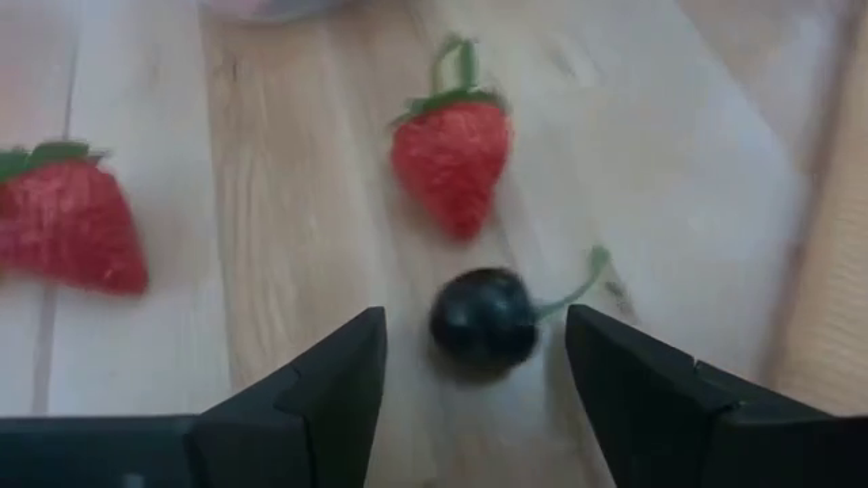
**Q: how far are the fingertips from the dark cherry near [482, 323], in inches?**
around 0.5 inches

